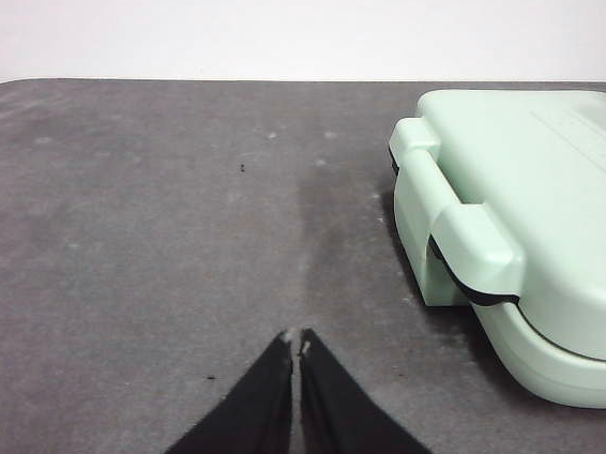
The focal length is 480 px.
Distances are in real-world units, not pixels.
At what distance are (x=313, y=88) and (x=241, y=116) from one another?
0.460 feet

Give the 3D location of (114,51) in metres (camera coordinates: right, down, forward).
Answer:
(-0.258, -0.239, 0.665)

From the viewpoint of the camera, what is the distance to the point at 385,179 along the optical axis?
0.45 m

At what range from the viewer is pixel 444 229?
0.818 feet

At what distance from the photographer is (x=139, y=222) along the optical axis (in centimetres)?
38.1

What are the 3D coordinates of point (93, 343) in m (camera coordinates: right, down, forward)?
(-0.119, 0.066, 0.276)

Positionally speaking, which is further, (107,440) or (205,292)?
(205,292)

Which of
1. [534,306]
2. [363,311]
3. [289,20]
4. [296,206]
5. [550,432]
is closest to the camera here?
[534,306]

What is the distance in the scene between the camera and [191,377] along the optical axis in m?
0.26

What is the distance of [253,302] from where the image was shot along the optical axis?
307mm

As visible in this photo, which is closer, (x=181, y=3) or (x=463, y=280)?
(x=463, y=280)

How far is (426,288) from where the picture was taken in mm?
296

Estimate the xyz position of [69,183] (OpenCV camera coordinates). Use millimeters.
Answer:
(-206, -38, 428)

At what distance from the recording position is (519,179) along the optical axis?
0.26m

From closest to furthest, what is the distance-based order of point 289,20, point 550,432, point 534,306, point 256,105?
1. point 534,306
2. point 550,432
3. point 256,105
4. point 289,20

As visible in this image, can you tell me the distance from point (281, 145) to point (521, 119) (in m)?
0.25

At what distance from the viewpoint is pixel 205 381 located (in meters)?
0.26

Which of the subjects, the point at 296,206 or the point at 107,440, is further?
the point at 296,206

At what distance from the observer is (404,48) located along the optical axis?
68.8 cm

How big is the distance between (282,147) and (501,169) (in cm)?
27.4

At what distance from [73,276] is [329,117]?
13.98 inches

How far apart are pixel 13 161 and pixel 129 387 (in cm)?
31.7

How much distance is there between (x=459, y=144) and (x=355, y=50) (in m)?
0.43
